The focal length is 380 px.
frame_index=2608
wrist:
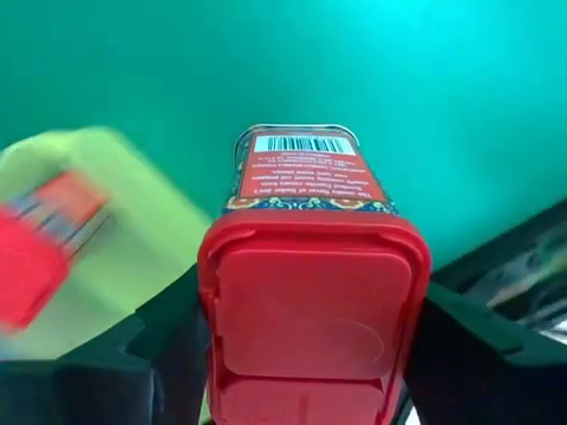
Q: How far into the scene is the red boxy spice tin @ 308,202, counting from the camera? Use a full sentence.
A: The depth of the red boxy spice tin @ 308,202 is 8.2 centimeters.
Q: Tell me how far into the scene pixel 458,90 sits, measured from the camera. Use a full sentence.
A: The depth of pixel 458,90 is 21.6 centimeters.
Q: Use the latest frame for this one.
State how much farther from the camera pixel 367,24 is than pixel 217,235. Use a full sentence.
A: Taking pixel 217,235 as the reference, pixel 367,24 is farther away by 12.6 centimeters.
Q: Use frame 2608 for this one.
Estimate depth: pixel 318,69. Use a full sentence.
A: The range from the camera to pixel 318,69 is 20.9 centimeters.
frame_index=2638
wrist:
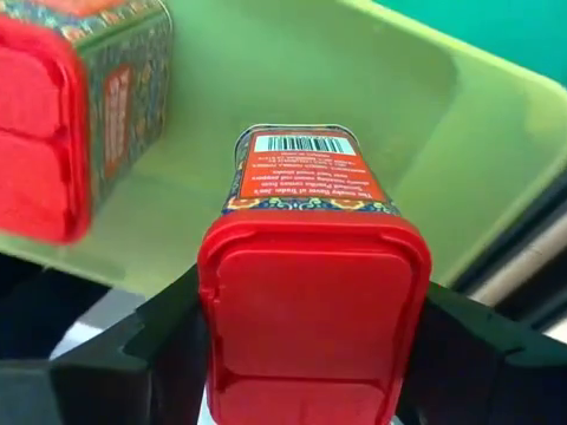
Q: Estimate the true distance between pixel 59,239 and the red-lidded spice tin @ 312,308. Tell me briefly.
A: Straight-line distance, pixel 59,239 to the red-lidded spice tin @ 312,308: 8.6 centimeters.
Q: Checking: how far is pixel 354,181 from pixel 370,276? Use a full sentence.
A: The estimated distance from pixel 370,276 to pixel 354,181 is 2.7 centimeters.
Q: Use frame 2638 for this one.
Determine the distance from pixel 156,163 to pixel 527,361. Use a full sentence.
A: The distance from pixel 156,163 to pixel 527,361 is 17.5 centimeters.
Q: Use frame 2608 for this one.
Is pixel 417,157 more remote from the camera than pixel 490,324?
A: yes
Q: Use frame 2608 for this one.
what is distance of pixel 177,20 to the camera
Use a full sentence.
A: Along the camera's viewing axis, pixel 177,20 is 19.5 centimeters out.
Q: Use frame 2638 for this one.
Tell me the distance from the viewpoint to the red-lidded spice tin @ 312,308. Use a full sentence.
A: Looking through the camera, the red-lidded spice tin @ 312,308 is about 7.9 centimeters away.
